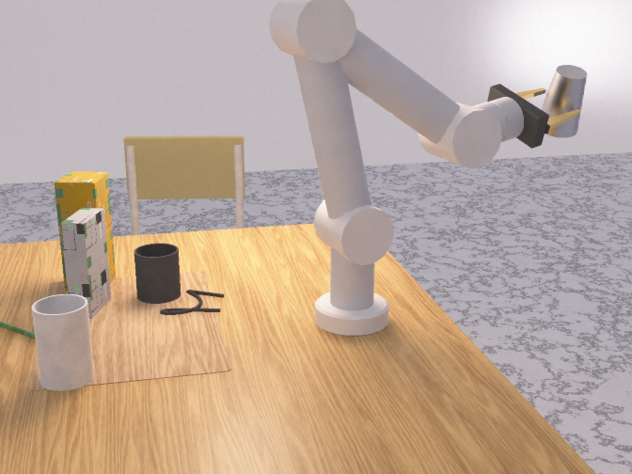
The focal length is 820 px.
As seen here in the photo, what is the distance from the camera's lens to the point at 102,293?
1401 millimetres

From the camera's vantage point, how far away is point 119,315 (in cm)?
137.4

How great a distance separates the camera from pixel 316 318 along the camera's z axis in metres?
1.334

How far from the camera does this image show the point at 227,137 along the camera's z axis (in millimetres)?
2917

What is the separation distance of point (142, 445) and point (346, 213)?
45.9cm

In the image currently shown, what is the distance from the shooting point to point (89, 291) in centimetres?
134.4

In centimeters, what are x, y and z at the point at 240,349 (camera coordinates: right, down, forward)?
(-11.5, 17.1, 125.8)

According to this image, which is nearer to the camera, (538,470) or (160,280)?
(538,470)

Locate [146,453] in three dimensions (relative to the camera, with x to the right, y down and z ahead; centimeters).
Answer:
(-20.4, 26.0, 99.0)

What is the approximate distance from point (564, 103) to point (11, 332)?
979 millimetres

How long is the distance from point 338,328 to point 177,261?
320mm

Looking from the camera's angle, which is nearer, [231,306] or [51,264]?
[231,306]

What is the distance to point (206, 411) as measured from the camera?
42.67 inches

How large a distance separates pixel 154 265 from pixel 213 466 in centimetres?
51.1

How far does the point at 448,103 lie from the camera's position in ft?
4.113

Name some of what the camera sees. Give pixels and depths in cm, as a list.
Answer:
- mug (63, 341): 111.0 cm
- pen (13, 328): 130.8 cm

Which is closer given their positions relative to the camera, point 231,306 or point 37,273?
point 231,306

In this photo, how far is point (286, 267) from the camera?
159.6 cm
